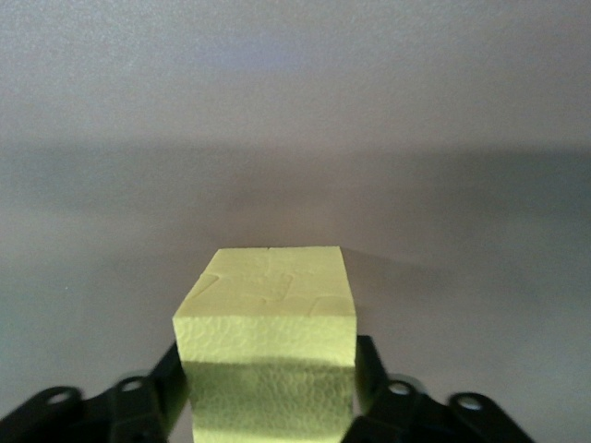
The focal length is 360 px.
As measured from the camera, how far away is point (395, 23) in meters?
0.134

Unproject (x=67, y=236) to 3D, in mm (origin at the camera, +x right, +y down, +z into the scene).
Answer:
(-113, 6, 175)

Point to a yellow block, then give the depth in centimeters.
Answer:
(269, 323), 11.4 centimeters

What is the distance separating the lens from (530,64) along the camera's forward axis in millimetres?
137

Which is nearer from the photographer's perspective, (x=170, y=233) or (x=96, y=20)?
(x=96, y=20)

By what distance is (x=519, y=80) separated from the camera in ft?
0.458

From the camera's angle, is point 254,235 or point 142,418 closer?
point 142,418

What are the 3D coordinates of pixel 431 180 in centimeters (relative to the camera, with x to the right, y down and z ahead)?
(5.8, -2.0, 15.6)

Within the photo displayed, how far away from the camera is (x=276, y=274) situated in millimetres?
142

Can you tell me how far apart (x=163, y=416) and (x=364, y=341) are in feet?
0.262

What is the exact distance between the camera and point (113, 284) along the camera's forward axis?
7.23 inches

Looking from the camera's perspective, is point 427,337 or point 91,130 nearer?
point 91,130

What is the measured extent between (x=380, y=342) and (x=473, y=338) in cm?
4.8

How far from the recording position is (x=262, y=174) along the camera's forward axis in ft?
0.520

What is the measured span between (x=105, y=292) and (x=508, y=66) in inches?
8.33

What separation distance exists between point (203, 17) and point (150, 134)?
5.2 centimetres

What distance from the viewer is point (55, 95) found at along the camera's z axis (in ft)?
0.491

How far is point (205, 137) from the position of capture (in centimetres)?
15.4
